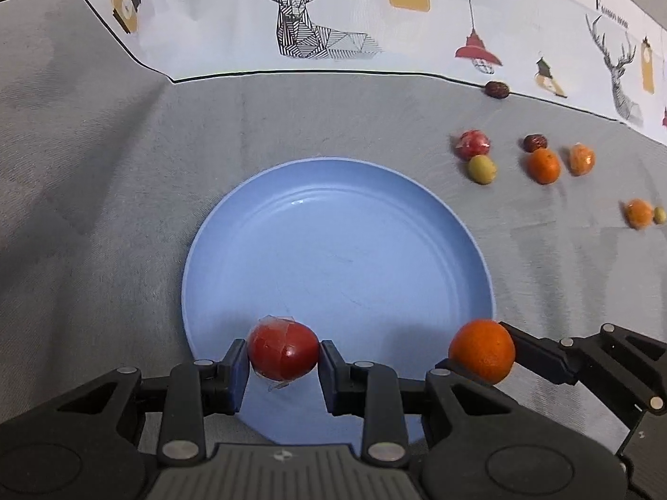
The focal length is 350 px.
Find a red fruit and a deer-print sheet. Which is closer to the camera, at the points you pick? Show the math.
Red fruit: pixel (283, 349), depth ≈ 13.6 cm
Deer-print sheet: pixel (521, 17), depth ≈ 33.8 cm
Depths: 13.6 < 33.8
Closer to the camera: red fruit
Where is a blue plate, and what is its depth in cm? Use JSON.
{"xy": [343, 247], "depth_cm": 23.6}
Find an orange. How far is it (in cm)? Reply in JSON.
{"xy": [482, 347], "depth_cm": 14.9}
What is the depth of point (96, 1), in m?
0.208
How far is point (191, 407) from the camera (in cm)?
7.6
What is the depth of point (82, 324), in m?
0.195
